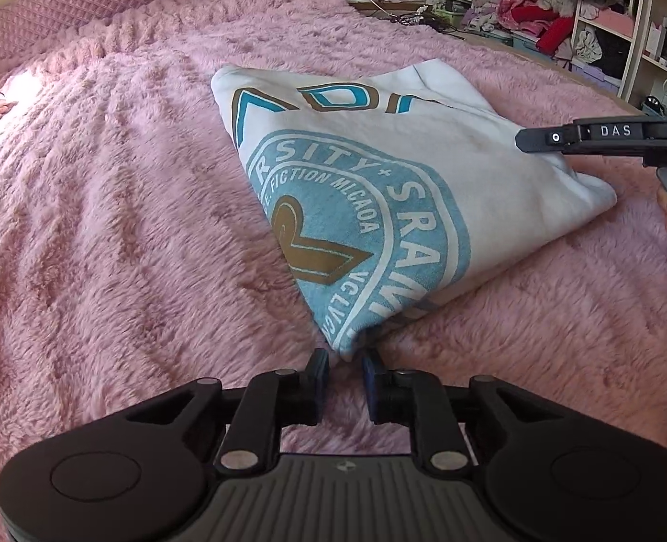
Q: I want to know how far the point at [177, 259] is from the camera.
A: around 20.0 centimeters
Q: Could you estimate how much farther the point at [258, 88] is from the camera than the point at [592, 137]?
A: around 11.6 centimeters
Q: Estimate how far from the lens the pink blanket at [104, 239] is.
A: around 21.5 centimeters
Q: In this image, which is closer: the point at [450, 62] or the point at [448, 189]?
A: the point at [448, 189]
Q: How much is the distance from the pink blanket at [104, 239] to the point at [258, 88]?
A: around 18.4 centimeters
